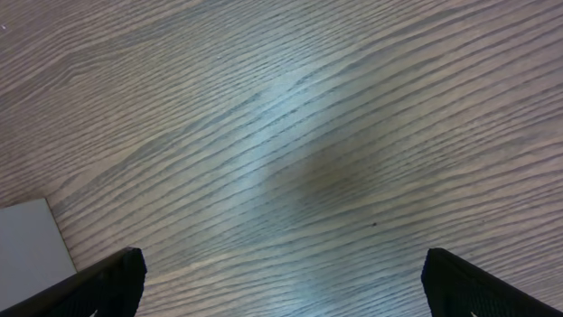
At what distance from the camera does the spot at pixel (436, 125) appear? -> Somewhere near 240 mm.
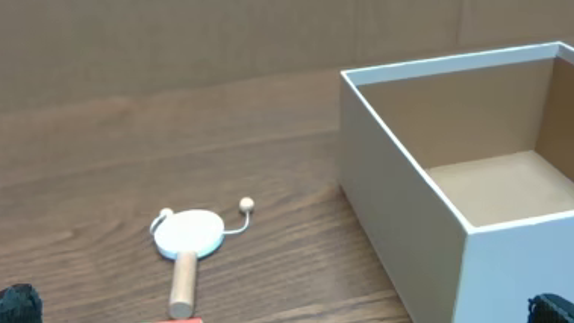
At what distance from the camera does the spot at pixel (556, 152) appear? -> Somewhere near 415 mm.
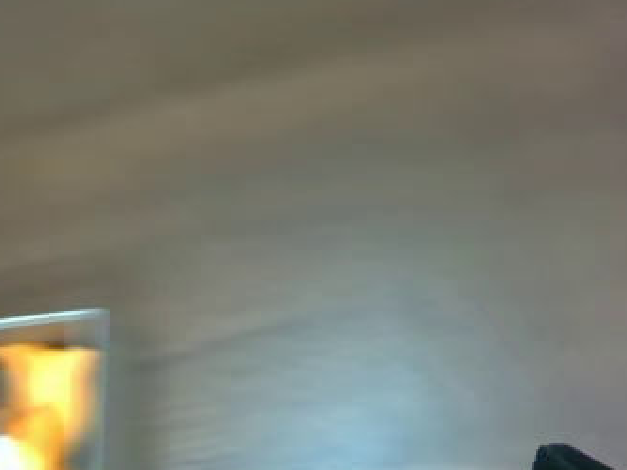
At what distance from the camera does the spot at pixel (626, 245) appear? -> Somewhere near 496 mm.
